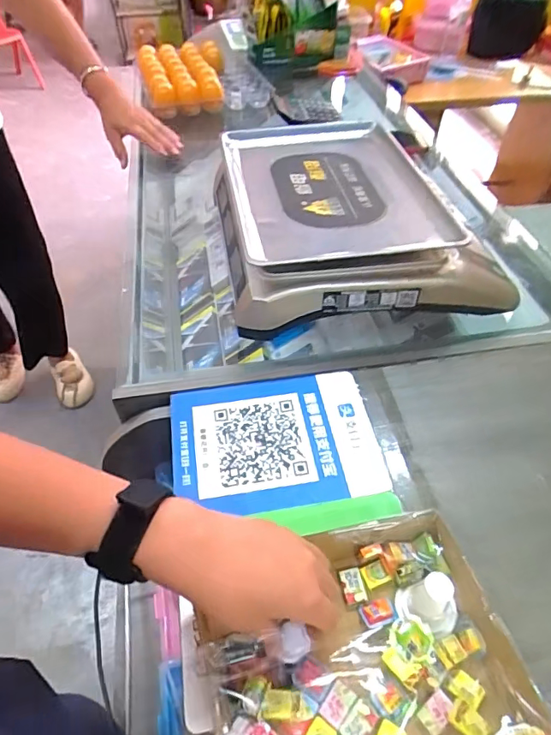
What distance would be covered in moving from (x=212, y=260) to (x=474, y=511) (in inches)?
31.60

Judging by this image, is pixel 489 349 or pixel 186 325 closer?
pixel 489 349

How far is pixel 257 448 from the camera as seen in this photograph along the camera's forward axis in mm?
486

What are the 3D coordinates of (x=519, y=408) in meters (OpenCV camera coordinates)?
(0.254, 0.042, 0.513)

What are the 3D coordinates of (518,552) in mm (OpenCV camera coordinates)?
(209, 159, 424)

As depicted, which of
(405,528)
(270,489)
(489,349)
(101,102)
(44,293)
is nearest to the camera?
(405,528)

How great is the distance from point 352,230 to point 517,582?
0.39 metres

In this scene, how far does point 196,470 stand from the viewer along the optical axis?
18.60 inches

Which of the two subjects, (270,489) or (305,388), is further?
(305,388)

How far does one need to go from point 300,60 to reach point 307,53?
26mm

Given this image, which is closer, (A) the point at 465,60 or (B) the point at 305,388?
(B) the point at 305,388

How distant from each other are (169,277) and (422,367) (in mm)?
709

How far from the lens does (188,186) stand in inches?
55.12

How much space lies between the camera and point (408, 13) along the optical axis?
1919mm

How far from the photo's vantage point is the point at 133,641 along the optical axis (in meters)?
0.55

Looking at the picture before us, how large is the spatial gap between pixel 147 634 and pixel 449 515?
1.206 ft

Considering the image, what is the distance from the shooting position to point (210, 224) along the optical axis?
1.15 metres

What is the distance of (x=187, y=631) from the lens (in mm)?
377

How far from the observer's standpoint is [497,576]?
40.9 centimetres

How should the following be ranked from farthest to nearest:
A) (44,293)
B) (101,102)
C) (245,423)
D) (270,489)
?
(44,293) > (101,102) > (245,423) > (270,489)

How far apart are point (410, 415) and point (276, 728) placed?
29.8 cm

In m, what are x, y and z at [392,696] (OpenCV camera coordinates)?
(0.081, 0.227, 0.341)

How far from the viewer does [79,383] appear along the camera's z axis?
1600 mm
